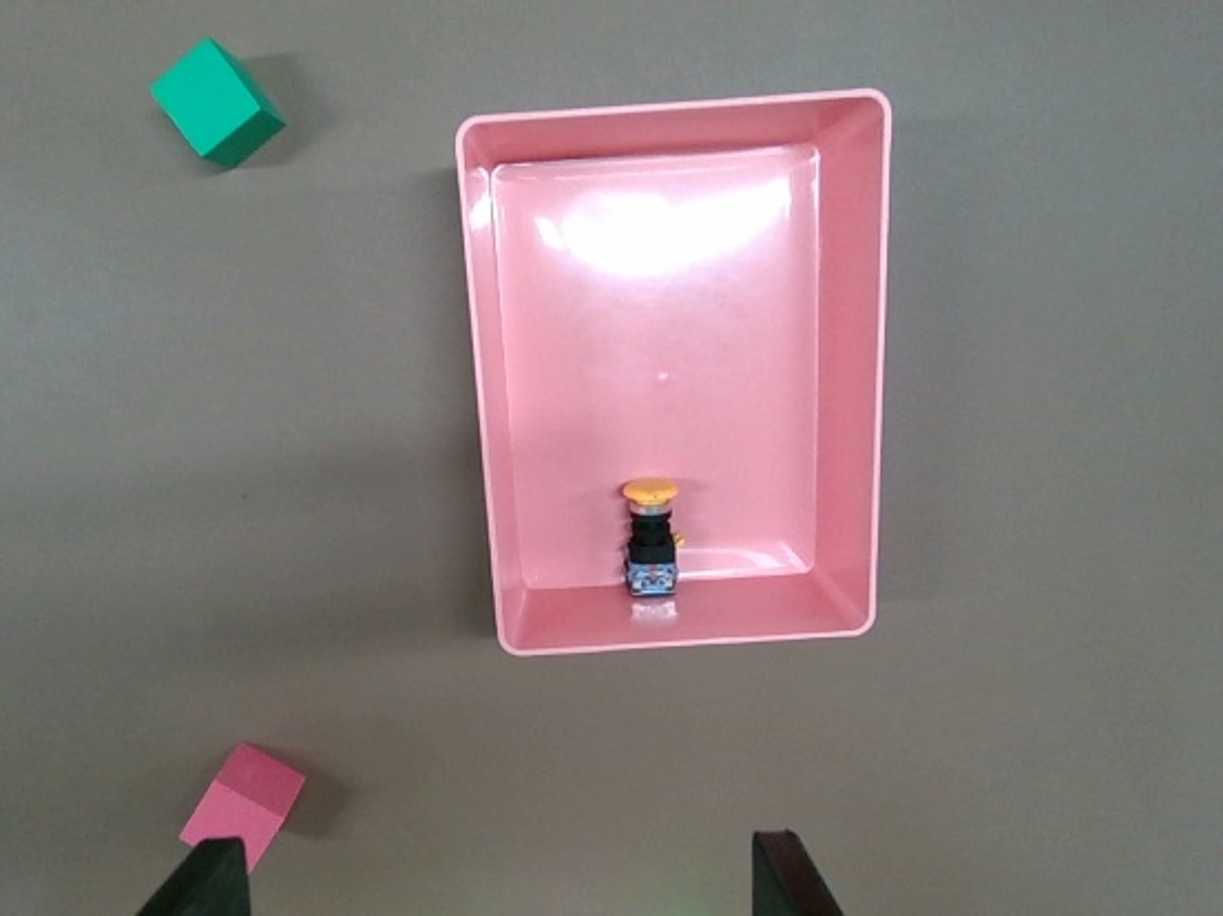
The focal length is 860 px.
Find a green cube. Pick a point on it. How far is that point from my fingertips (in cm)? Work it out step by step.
Where the fingertips would meet: pixel (501, 846), depth ≈ 16.4 cm
Green cube: pixel (211, 98), depth ≈ 50.9 cm
Forward = object depth - fingertip depth = 50.9 - 16.4 = 34.5 cm
Right of the fingertips ≈ -19.7 cm
Down from the fingertips ≈ -32.1 cm
Straight-line distance = √(forward² + right² + down²) = √(34.5² + (-19.7)² + (-32.1)²) = 51.1 cm
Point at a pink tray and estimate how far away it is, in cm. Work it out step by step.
Pixel: (677, 264)
Opposite edges: (477, 388), (881, 360)
Size in pixels = √((881 - 477)² + (388 - 360)²) = 405 px
Physical size ≈ 24.6 cm
Distance from the camera = focal length · physical size / size in pixels = 860 · 24.6 / 405 = 52.2 cm
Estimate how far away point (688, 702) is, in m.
0.67
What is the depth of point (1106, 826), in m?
0.70
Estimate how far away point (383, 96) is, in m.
0.55
